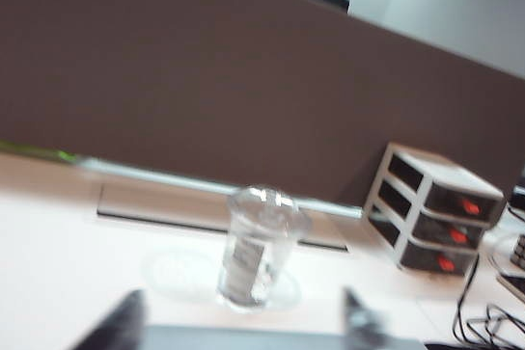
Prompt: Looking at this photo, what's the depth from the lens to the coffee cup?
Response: From the lens, the coffee cup is about 44.3 cm away.

